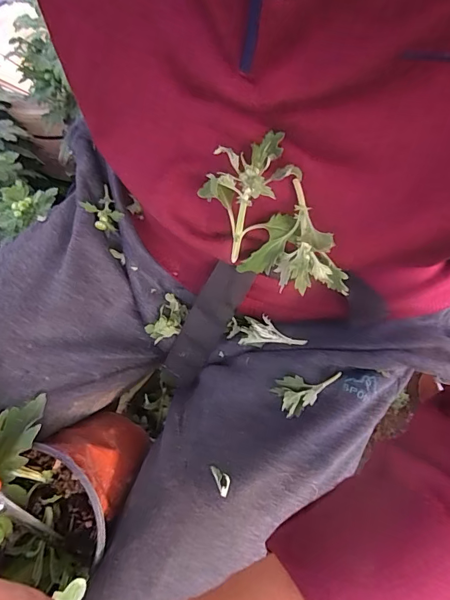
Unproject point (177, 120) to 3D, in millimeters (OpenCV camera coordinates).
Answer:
(-33, -124, 282)

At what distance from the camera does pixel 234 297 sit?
0.300 meters

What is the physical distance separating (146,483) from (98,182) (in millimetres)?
251

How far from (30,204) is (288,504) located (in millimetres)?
422

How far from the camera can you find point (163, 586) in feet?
0.796

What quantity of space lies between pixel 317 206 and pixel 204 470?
192mm

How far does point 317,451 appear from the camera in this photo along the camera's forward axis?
0.954ft

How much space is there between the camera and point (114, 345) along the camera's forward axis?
13.78 inches

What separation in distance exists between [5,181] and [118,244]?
0.859 feet

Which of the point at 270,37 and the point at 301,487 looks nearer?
the point at 270,37

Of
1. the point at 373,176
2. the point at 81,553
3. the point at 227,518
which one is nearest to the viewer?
the point at 373,176

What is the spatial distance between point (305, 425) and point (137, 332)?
0.169 m

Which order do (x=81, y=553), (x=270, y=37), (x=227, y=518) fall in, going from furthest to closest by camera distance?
1. (x=81, y=553)
2. (x=227, y=518)
3. (x=270, y=37)

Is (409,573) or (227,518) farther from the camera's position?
(227,518)

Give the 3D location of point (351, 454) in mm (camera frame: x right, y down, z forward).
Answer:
(97, 118, 311)

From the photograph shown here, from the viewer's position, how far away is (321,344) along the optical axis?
0.315m

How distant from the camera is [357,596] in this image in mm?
133

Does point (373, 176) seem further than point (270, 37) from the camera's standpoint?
Yes

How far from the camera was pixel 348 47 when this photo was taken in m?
0.184

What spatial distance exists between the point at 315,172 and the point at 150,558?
259 mm

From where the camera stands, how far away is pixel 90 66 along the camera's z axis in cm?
27.1

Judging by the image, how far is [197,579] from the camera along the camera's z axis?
0.811 ft

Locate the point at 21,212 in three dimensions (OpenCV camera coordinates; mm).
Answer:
(-237, -102, 476)
